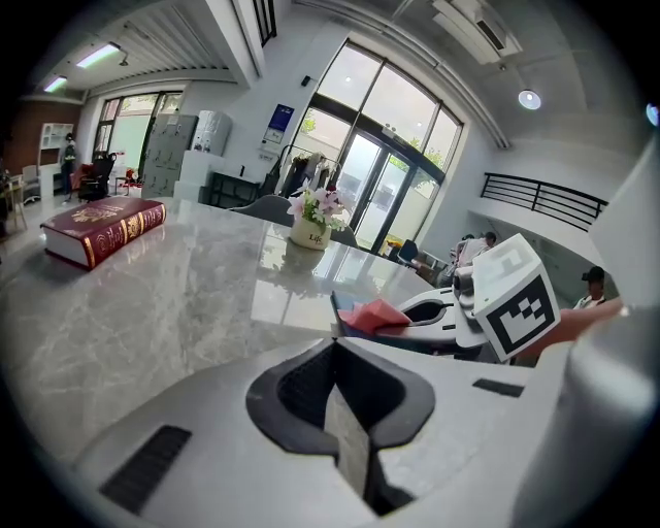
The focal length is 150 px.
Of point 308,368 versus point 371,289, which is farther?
point 371,289

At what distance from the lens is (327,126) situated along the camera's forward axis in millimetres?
2435

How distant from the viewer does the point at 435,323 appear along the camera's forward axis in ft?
0.466

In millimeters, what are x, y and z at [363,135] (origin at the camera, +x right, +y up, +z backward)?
(656, 2579, -2620)

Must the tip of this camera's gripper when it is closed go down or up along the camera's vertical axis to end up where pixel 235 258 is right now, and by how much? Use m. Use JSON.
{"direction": "up", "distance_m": 0.060}

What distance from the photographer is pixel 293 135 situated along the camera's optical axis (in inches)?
88.11

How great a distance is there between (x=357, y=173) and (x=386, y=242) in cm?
172.1

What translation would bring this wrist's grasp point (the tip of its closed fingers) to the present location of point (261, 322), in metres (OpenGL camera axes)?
(-0.091, -0.018, -0.059)

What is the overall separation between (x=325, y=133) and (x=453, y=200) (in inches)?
133.10

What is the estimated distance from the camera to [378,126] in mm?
2525

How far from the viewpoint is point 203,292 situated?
0.544ft

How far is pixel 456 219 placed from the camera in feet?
11.166

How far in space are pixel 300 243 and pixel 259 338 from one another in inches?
12.97

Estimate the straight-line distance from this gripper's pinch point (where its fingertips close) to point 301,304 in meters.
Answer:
0.129

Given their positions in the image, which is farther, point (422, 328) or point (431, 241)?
point (431, 241)

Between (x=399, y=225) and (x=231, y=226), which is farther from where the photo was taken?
(x=399, y=225)

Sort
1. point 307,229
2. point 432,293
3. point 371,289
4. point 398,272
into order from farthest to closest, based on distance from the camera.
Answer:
1. point 398,272
2. point 307,229
3. point 371,289
4. point 432,293

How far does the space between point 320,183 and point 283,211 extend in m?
1.667

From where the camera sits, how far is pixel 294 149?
93.51 inches

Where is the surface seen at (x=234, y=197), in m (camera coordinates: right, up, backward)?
(-1.670, 1.119, -2.327)

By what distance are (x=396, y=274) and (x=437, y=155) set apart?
171.99 inches

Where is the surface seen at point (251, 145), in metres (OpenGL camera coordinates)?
(-1.366, 1.986, -2.116)

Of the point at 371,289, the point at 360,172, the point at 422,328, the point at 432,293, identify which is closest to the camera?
the point at 422,328

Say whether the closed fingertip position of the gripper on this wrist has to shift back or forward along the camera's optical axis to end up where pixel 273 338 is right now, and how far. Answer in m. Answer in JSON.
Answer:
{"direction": "forward", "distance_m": 0.047}

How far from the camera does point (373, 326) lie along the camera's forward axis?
191 millimetres

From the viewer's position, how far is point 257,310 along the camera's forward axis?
0.182 metres

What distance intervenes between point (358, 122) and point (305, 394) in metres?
3.751
